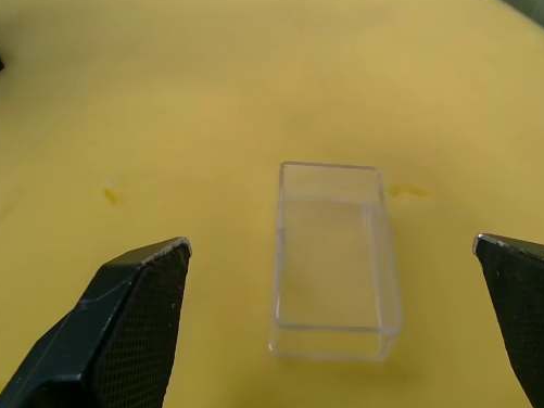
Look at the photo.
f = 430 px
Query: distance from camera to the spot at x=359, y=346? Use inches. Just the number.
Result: 4.5
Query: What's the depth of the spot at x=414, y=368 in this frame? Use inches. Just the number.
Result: 4.1
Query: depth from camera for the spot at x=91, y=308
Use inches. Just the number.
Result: 2.6
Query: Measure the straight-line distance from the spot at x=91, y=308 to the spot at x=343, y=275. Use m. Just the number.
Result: 0.079
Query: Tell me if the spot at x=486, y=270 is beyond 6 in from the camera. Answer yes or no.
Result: no
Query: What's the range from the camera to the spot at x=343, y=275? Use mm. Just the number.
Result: 128
